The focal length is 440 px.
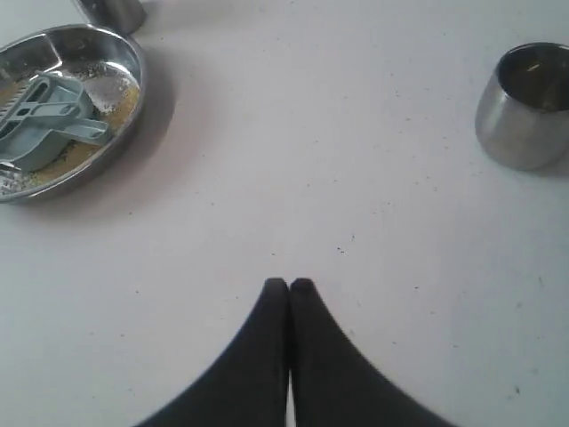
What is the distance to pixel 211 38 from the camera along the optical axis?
0.539m

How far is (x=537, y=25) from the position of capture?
44.6 cm

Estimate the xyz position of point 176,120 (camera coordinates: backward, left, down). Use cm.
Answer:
(-47.5, 11.5, -7.9)

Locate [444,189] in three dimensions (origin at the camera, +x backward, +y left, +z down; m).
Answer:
(-0.375, -0.137, -0.003)

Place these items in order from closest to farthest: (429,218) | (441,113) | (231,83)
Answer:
(429,218) < (441,113) < (231,83)

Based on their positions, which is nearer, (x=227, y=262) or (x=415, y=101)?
(x=227, y=262)

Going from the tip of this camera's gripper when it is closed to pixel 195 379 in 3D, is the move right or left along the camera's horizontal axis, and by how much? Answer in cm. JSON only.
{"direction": "left", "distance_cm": 6.6}

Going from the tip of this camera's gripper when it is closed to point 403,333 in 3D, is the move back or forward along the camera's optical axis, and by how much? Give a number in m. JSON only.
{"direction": "forward", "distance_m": 0.200}

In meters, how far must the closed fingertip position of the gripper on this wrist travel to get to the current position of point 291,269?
0.242

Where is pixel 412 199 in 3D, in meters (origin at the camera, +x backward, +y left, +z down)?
(-0.375, -0.110, 0.005)

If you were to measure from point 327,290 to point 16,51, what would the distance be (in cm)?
44.6

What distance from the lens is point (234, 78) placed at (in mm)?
494

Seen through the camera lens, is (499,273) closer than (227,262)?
Yes

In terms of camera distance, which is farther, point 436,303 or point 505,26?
point 505,26

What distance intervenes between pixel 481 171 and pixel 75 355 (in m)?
0.367

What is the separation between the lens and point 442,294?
1.081 ft

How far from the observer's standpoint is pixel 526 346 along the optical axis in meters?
0.302

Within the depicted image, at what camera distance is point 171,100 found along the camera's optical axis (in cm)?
49.4

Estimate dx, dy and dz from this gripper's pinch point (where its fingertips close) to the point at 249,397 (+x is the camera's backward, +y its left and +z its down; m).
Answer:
(0.054, 0.007, -0.001)

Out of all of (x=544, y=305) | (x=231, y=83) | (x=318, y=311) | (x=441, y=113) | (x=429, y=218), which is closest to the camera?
(x=318, y=311)

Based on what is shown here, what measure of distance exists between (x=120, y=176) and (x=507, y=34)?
0.418 metres

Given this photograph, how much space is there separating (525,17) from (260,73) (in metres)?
0.281

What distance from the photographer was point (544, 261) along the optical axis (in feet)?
1.081

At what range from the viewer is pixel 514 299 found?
0.319m

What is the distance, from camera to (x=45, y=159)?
44.6 cm

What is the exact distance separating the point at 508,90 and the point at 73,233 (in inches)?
15.88
